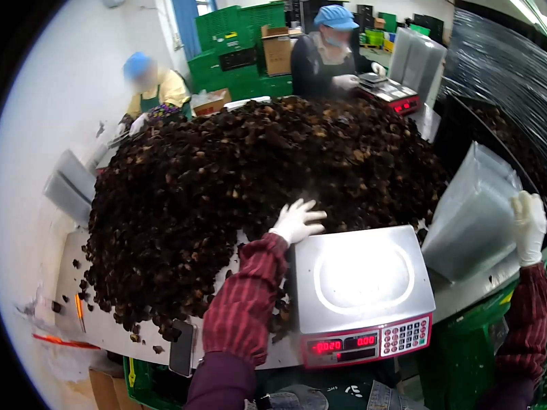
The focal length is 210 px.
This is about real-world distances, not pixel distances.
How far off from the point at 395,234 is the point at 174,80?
61.37 inches

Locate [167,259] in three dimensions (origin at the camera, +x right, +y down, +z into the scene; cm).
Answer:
(-32.8, 15.7, 56.6)

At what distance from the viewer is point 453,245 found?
33.5 cm

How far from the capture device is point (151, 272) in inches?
21.88

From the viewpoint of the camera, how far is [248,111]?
62.0 cm

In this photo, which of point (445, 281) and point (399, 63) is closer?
point (445, 281)

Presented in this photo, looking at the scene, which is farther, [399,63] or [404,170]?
[399,63]

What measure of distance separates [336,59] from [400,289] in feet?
3.917

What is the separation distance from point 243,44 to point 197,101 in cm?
81.4

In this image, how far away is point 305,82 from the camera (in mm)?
1063

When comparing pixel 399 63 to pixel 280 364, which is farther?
pixel 399 63

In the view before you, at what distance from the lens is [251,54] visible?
197.5cm

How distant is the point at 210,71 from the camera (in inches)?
83.92

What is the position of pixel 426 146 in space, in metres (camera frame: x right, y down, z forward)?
(0.561, -0.232, 0.613)

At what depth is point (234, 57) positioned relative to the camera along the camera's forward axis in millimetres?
1972

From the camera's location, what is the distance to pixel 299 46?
97.3cm

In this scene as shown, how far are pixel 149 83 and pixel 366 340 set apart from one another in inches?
70.18

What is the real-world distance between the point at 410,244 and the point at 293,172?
365 mm

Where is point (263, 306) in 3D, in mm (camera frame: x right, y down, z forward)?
(-22, 172, 329)

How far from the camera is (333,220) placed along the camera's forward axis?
0.549 m

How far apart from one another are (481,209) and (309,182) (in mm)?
436
